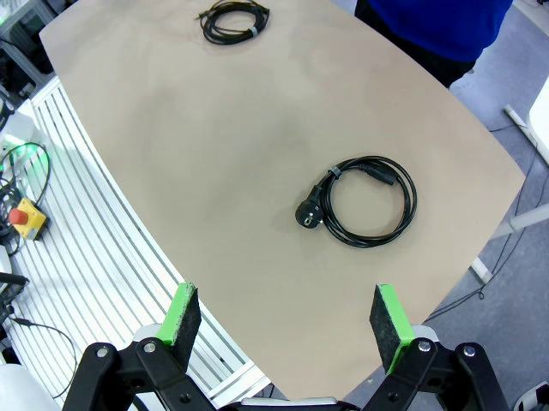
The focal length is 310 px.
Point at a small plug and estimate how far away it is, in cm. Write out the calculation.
Position in the image: (310, 213)
Edges: (298, 207), (321, 207)
Size in the image = 321 - 298 = 23 px
Real size ≈ 3.3 cm
Depth = focal length · real size / size in the image = 310 · 3.3 / 23 = 44.5 cm
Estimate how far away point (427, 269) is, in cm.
44.3
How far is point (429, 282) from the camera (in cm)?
43.8
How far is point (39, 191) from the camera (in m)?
0.66
